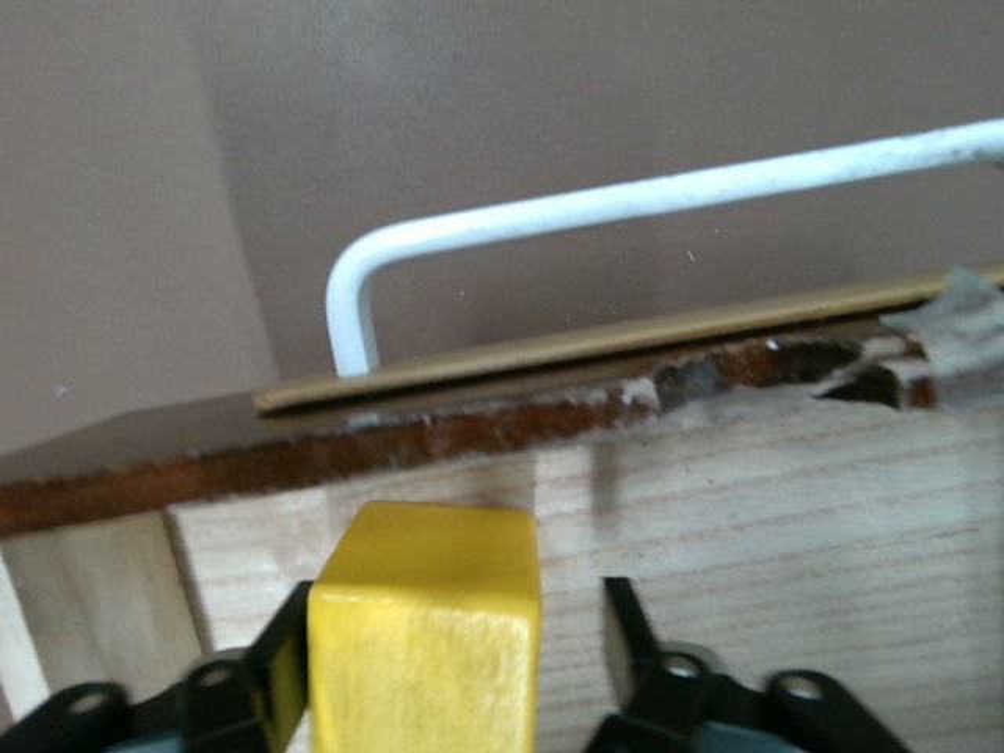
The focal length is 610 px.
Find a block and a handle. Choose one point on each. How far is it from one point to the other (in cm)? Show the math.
Block: at (424, 612), depth ≈ 12.8 cm
Handle: at (978, 141), depth ≈ 11.5 cm
Difference in the image plane ≈ 14.3 cm
Depth difference = 12.8 − 11.5 = 1.3 cm
Distance = √(difference in the image plane² + depth difference²) = √(14.3² + 1.3²) = 14.4 cm
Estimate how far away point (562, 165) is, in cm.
25.5
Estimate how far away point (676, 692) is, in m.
0.102
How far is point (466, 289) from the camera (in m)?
0.269
